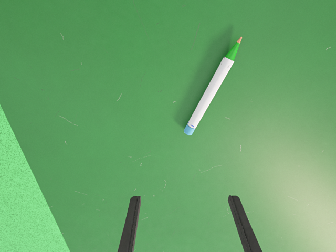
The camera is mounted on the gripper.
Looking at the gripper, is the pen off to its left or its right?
right
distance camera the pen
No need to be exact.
0.17 m
